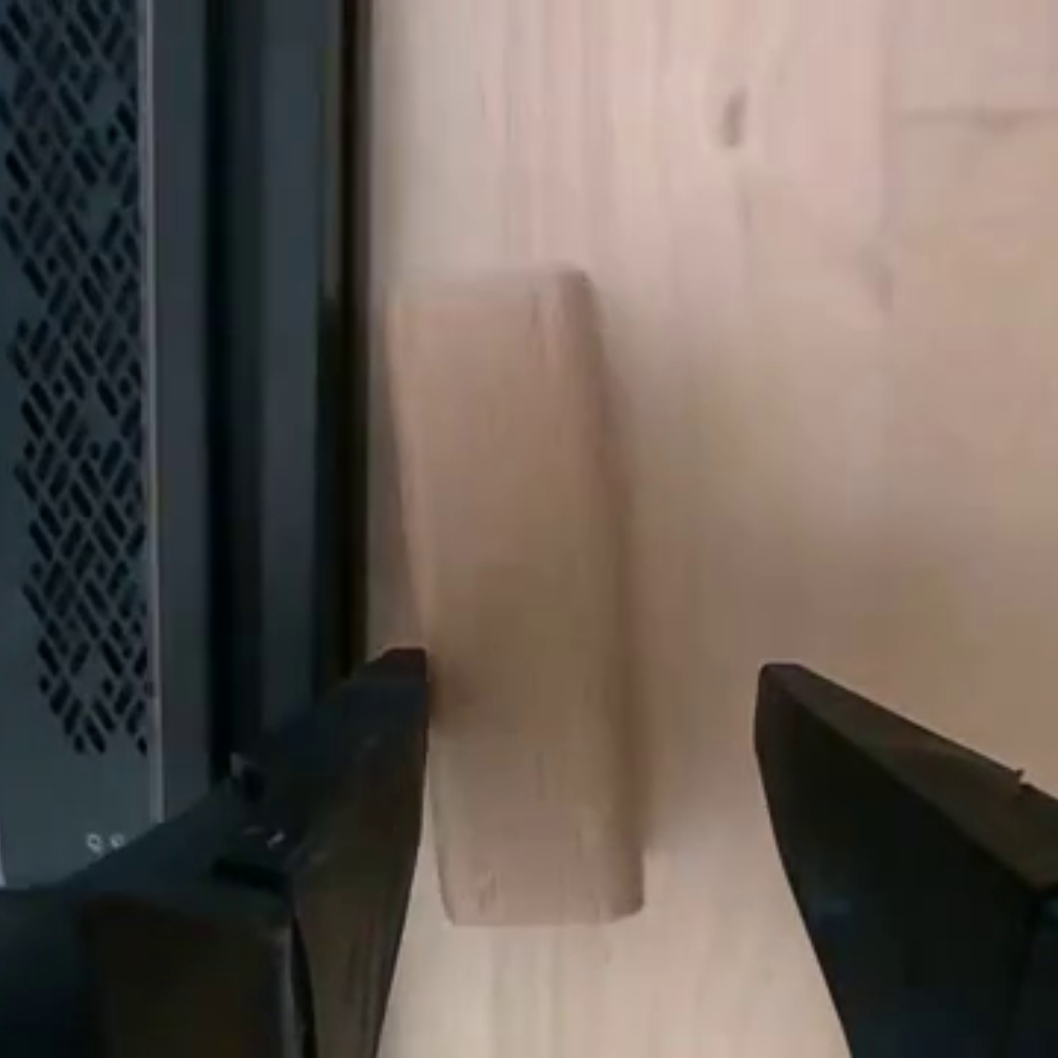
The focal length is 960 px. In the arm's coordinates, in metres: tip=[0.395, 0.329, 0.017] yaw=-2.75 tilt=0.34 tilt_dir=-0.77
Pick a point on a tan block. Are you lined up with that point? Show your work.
Tan block: pixel (509, 574)
Going straight down, the gripper lands at: (621, 695)
Offset right in the picture ≈ -0.012 m
Offset up in the picture ≈ 0.015 m
Picture right, in the arm's axes = (cos(yaw), sin(yaw)) = (cos(-2.75), sin(-2.75)) = (-0.924, -0.382)
Picture up, in the arm's axes = (-sin(yaw), cos(yaw)) = (0.382, -0.924)
Move = offset right × picture right + offset up × picture up = -0.012 × (-0.924, -0.382) + 0.015 × (0.382, -0.924) = (0.017, -0.009) m
Target = tip + move = (0.395, 0.329) + (0.017, -0.009) = (0.412, 0.320) m
Distance to move = √(0.017² + (-0.009)²) = 0.019 m
Lined up (within 0.02 m)? 0.019 < 0.02, so yes
